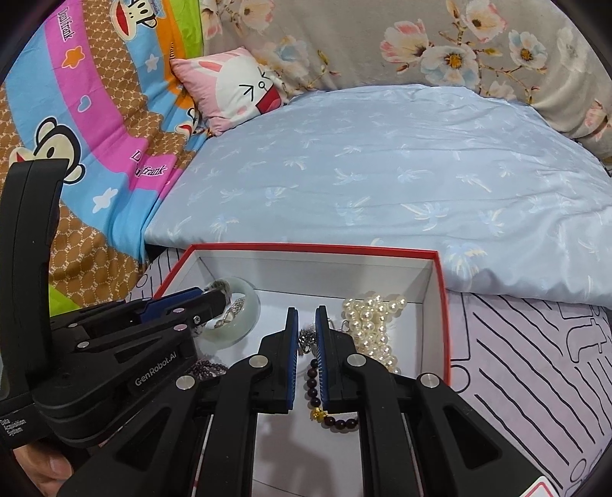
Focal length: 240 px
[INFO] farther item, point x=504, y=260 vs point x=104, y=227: point x=104, y=227
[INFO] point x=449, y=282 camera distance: 18.0cm
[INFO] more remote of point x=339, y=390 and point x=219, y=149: point x=219, y=149
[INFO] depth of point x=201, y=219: 30.3cm
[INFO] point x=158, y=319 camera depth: 9.9cm
